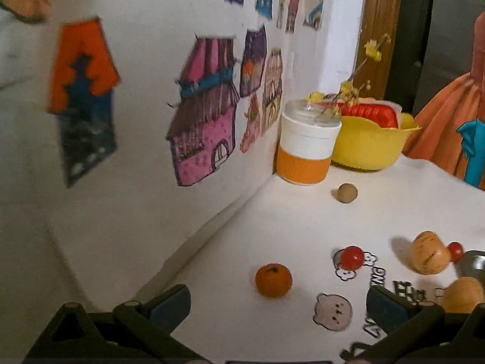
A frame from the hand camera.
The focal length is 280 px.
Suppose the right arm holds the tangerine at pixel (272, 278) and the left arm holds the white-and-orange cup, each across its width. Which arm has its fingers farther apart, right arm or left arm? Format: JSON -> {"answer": "left arm"}
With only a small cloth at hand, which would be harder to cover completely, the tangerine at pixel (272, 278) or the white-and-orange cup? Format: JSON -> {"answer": "the white-and-orange cup"}
